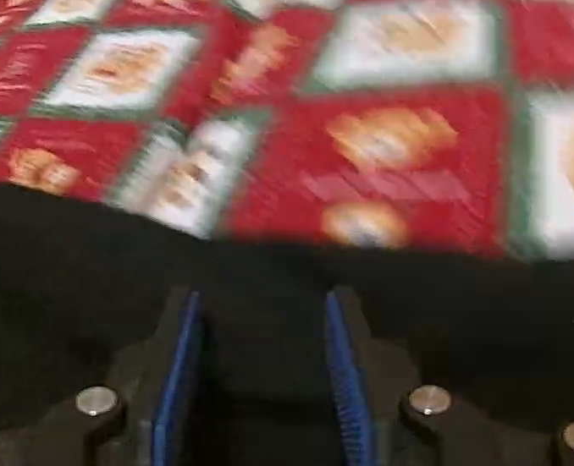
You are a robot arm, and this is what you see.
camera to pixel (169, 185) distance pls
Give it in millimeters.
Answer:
I'd estimate 208 mm.
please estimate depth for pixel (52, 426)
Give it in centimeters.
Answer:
It's about 7.1 cm away.
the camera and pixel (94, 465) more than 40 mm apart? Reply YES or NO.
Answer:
YES.
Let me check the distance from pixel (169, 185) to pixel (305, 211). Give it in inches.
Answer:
roughly 2.6 in
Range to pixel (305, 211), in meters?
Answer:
0.171 m.
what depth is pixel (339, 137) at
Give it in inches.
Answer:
Close to 7.5 in.
